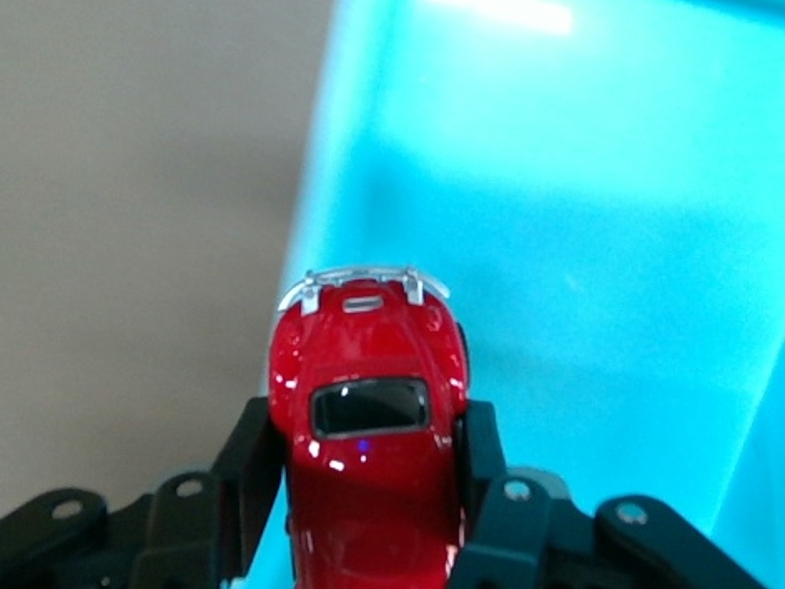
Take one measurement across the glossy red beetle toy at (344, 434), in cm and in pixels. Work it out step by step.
True size ≈ 3.6 cm
Opposite edges: (281, 434), (453, 434)
Apparent size = 453 - 281 = 172 px
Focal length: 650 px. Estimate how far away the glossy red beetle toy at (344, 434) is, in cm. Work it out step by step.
Depth = focal length · true size / apparent size = 650 · 3.6 / 172 = 13.6 cm
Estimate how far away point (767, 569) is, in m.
0.287
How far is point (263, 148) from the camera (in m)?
0.311
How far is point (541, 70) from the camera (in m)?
0.299
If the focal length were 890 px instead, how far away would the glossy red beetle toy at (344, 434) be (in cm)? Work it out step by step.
Depth = focal length · true size / apparent size = 890 · 3.6 / 172 = 18.6 cm
